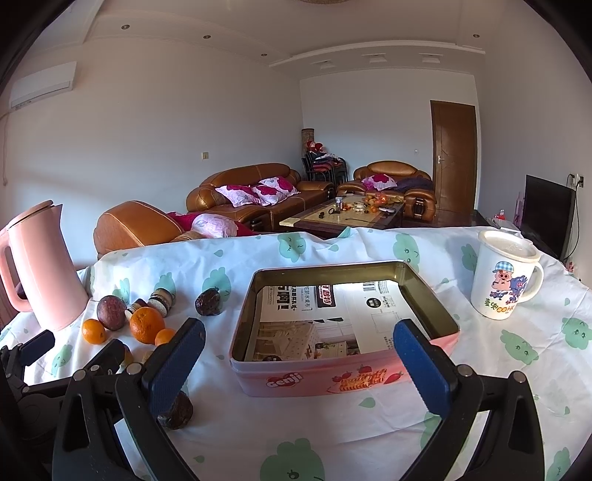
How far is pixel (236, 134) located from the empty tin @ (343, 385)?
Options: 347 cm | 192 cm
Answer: 347 cm
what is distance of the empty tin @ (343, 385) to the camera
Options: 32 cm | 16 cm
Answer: 16 cm
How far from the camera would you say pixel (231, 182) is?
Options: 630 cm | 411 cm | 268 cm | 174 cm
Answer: 268 cm
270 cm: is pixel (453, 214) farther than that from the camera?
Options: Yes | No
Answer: Yes
